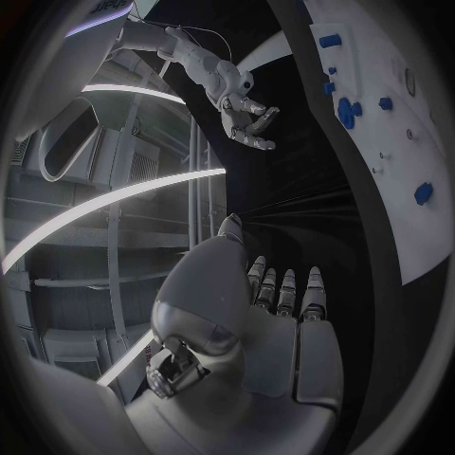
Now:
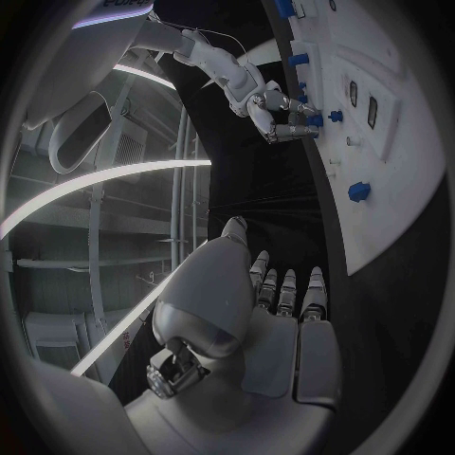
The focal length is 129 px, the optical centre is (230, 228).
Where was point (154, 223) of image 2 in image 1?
[173, 237]
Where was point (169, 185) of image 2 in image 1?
[185, 198]
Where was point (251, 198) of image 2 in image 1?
[271, 202]
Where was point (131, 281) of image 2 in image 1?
[152, 295]
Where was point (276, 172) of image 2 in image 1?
[294, 171]
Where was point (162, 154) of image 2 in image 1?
[176, 169]
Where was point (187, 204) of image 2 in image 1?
[204, 215]
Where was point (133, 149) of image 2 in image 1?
[147, 166]
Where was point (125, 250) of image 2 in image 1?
[145, 266]
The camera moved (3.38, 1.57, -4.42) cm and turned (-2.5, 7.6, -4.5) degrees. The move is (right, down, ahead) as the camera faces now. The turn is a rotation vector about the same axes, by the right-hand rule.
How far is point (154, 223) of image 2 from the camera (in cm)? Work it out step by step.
Same point in image 1: (173, 237)
Lens distortion: too large to triangulate
Depth ~ 202.1 cm
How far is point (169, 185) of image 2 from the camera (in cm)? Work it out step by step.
Same point in image 1: (185, 198)
Lens distortion: too large to triangulate
Depth ~ 254.2 cm
